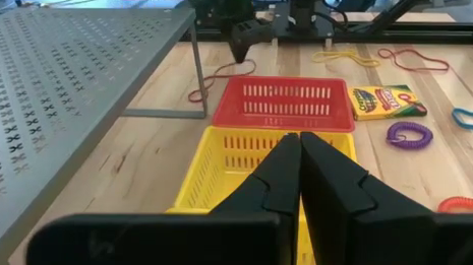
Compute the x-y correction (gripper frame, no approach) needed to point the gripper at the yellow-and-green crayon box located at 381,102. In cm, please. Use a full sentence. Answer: In the gripper's own frame, pointing the fingers straight at the yellow-and-green crayon box located at 381,102 calls for a shift of 14.5 centimeters right and 12.1 centimeters down.
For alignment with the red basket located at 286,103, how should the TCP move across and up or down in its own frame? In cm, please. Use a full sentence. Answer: In gripper coordinates, pointing the fingers straight at the red basket located at 286,103 calls for a shift of 0.9 centimeters right and 11.6 centimeters down.
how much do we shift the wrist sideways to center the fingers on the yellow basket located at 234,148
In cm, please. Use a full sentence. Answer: In the left-right direction, the yellow basket located at 234,148 is displaced from the claw by 5.2 centimeters left.
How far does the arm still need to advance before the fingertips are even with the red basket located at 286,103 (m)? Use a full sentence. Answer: The axial distance from the jaws to the red basket located at 286,103 is 0.322 meters.
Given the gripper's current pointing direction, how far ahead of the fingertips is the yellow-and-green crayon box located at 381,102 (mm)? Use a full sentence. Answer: The approach-axis offset between the TCP and the yellow-and-green crayon box located at 381,102 is 338 millimeters.
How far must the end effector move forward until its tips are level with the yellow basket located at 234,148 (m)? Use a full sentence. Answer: The remaining forward travel before the fingers are even with the yellow basket located at 234,148 is 0.219 meters.
